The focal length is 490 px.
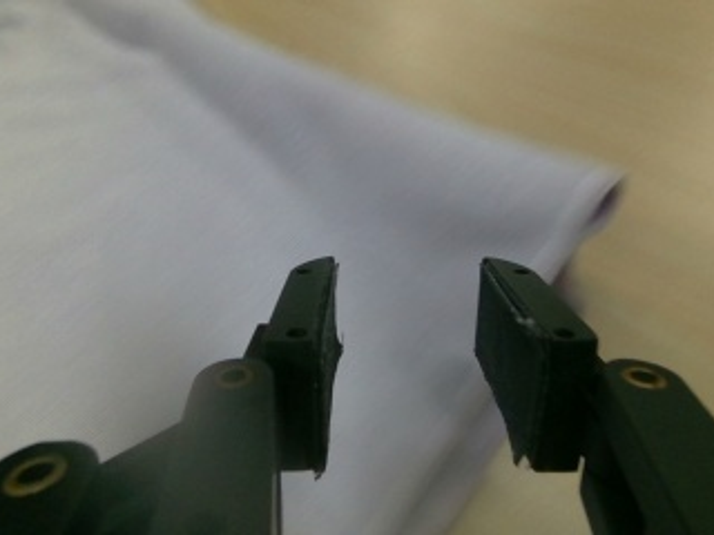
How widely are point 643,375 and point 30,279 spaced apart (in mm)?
209

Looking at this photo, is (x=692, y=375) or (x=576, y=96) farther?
(x=576, y=96)

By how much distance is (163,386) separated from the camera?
0.163 meters

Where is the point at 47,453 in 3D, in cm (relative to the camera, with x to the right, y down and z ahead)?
(-3.7, 2.2, 5.8)

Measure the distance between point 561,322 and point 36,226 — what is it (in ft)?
0.699

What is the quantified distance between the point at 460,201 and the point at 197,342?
0.351ft

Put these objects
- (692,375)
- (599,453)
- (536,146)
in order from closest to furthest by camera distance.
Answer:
(599,453) → (692,375) → (536,146)

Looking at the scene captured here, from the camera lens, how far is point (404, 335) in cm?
16.3

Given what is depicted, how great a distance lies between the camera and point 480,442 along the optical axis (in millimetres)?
142

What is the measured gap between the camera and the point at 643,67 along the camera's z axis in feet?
0.719

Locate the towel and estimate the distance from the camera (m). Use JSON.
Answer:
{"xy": [114, 221], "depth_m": 0.203}

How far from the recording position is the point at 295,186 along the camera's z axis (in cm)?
20.3

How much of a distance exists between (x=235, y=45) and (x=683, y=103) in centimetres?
21.7

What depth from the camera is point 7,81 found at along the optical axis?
262mm

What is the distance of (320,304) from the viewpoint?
0.085m

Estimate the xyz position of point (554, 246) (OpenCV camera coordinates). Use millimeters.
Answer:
(66, -7, 159)

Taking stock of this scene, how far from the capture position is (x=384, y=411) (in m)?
0.150

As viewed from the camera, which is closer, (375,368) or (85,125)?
(375,368)
